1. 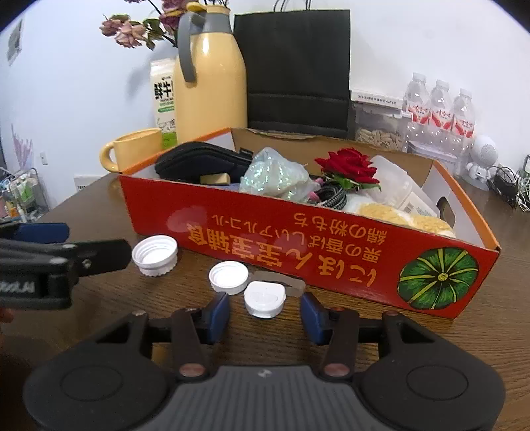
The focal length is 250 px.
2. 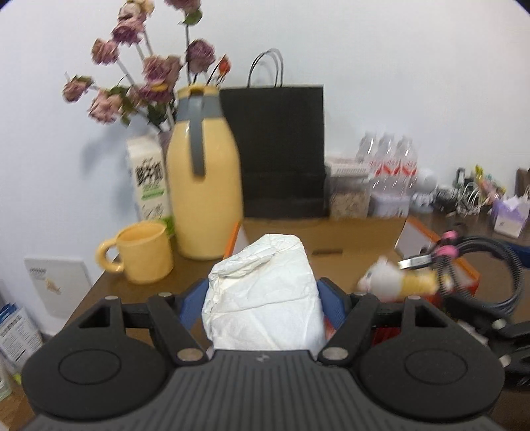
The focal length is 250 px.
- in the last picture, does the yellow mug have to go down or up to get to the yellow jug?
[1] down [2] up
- [2]
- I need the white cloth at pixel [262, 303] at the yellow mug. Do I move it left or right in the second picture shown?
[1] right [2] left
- [2]
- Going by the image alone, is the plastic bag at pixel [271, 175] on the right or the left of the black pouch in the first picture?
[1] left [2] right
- [2]
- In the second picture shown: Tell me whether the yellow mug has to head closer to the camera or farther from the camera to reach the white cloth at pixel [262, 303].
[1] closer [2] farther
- [1]
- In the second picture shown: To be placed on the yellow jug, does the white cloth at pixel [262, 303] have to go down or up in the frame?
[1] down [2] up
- [2]
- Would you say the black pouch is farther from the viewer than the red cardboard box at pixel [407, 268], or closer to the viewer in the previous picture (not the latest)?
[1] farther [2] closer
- [1]
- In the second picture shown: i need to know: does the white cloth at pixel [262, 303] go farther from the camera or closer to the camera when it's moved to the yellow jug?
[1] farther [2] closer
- [1]
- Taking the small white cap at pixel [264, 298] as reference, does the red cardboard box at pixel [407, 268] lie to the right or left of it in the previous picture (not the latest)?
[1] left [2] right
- [2]
